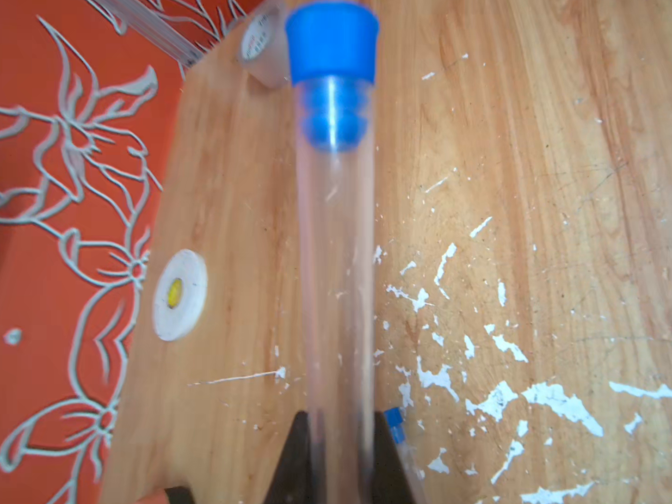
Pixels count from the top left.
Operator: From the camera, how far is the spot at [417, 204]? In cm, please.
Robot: 25.9 cm.
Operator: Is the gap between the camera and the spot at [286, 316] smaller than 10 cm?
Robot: Nope.
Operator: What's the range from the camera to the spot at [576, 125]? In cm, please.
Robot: 20.0 cm.
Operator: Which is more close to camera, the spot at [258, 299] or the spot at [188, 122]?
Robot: The spot at [258, 299].
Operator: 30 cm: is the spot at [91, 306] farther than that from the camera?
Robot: Yep.
